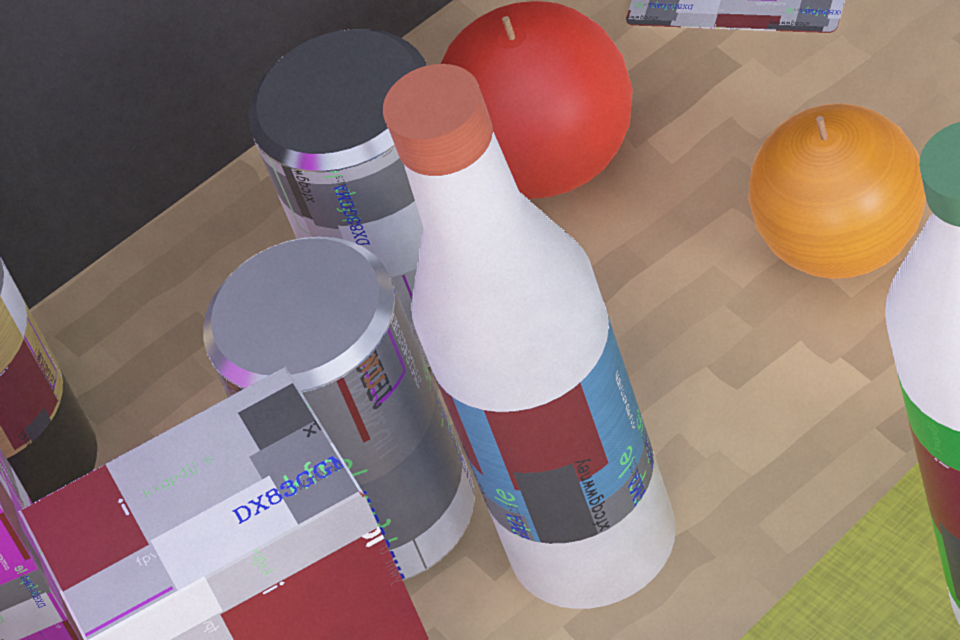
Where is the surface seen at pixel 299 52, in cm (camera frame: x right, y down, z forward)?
(-6.4, -9.5, 119.8)

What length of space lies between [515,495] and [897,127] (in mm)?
209

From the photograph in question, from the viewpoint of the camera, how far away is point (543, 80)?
4.075ft

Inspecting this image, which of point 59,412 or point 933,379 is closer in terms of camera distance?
point 933,379

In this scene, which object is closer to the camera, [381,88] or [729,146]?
[381,88]

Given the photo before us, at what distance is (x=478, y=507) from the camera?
3.965ft

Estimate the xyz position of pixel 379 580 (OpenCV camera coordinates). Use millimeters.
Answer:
(-31, 81, 1059)

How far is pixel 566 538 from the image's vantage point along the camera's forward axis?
1138 mm

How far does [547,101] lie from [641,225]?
2.57 inches

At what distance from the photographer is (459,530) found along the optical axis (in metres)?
1.194

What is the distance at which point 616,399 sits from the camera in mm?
1107

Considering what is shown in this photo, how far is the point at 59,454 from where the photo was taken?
1.238m

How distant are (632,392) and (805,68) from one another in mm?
226

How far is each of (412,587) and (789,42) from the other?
275 millimetres

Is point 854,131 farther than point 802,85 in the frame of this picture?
No

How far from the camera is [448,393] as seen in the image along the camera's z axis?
1094 mm

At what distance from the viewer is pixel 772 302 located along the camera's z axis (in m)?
1.235
